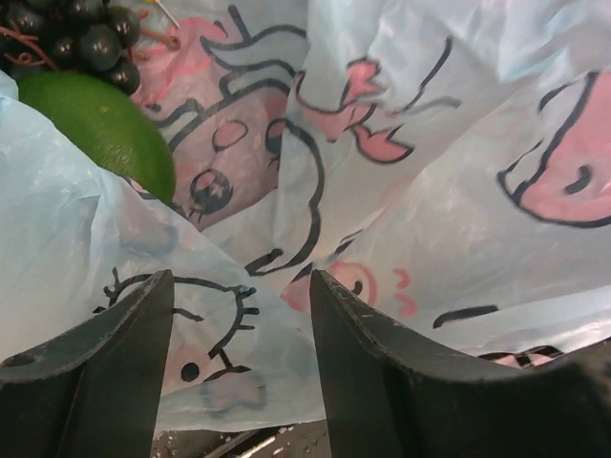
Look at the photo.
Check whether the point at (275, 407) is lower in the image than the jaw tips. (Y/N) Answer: Y.
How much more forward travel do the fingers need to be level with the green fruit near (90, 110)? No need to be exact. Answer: 0.06 m.
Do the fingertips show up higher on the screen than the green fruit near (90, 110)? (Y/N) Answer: N.
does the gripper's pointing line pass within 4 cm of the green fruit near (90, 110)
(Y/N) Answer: N
